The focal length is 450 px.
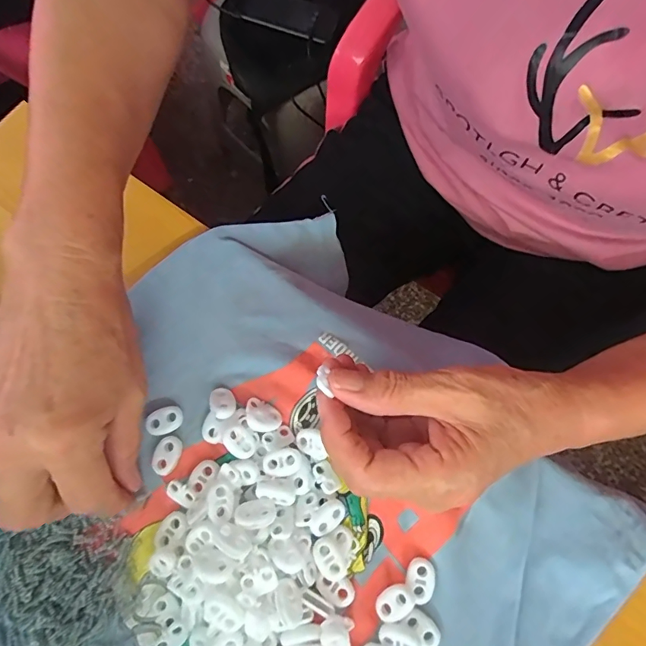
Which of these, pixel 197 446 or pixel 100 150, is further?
pixel 197 446

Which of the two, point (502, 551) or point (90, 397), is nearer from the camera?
point (90, 397)

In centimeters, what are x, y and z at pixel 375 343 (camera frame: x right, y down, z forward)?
(3.3, 1.3, 28.6)

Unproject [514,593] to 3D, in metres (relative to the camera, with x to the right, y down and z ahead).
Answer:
(0.104, 0.147, 0.244)

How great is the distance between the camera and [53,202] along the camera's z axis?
216 millimetres

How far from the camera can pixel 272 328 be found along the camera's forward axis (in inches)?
11.57

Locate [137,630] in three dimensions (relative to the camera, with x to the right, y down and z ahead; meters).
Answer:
(-0.103, 0.170, 0.249)

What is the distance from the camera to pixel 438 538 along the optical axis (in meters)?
0.254

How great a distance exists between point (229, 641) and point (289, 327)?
0.571ft

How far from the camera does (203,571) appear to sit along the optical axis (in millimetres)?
235

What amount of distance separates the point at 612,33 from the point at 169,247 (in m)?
0.268

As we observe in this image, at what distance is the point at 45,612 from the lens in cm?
24.4

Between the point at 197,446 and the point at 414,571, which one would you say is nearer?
the point at 414,571

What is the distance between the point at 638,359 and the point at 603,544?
0.106 m

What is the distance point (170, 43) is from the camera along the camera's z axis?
0.274m

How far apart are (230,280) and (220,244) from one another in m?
0.027

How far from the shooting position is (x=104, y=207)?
22.2 centimetres

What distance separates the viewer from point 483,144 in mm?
263

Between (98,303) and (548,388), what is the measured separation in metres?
0.225

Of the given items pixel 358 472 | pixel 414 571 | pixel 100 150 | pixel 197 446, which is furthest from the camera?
pixel 197 446

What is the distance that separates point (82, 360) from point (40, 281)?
0.042 meters

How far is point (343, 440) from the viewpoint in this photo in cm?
20.7

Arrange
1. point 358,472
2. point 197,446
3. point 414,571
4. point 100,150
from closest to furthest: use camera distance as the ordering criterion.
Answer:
point 358,472 → point 100,150 → point 414,571 → point 197,446
